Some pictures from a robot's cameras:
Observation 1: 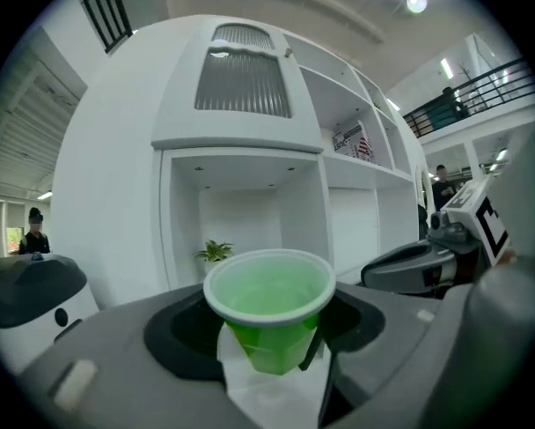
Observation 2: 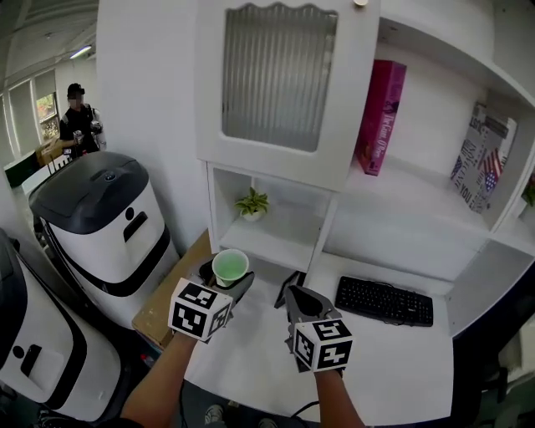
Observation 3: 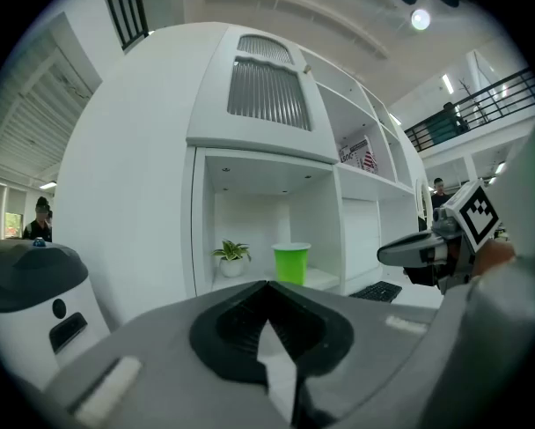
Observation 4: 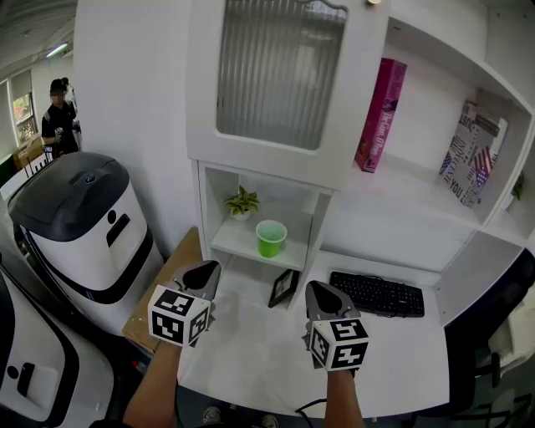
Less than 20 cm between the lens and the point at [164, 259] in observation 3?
nope

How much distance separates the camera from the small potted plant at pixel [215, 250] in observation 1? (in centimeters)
That's 27.7 cm.

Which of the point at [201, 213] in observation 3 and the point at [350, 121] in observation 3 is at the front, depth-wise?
The point at [201, 213] in observation 3 is nearer.

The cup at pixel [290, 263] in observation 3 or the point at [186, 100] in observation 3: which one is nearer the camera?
The cup at pixel [290, 263] in observation 3, I think.

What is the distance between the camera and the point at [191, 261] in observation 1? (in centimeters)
The point at [191, 261] in observation 1 sits about 22.7 cm away.

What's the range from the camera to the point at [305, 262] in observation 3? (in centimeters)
It's about 21.9 cm away.

